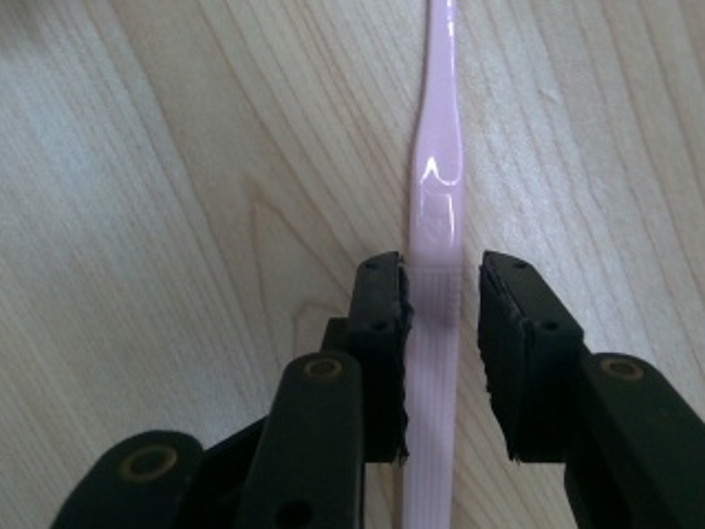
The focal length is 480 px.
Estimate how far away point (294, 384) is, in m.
0.066
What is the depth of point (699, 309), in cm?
12.5
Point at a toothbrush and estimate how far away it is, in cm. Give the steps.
Position in the image: (435, 239)
Edge pixels: (408, 263), (461, 265)
Size in pixels = √((461 - 408)² + (265 - 263)²) = 53 px
Physical size ≈ 1.2 cm
Distance = focal length × physical size / size in pixels = 480 × 1.2 / 53 = 10.9 cm
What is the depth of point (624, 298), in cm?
12.4
